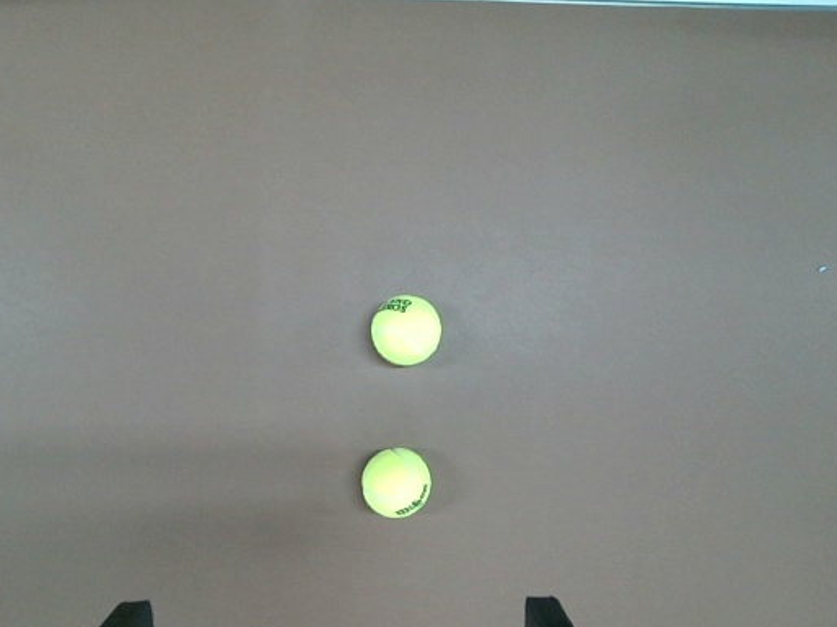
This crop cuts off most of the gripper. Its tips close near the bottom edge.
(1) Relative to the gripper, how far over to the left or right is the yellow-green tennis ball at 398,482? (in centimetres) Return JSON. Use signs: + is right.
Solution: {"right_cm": 3.0}
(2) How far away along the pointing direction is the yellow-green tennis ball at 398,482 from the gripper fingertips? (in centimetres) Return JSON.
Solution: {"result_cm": 42.3}
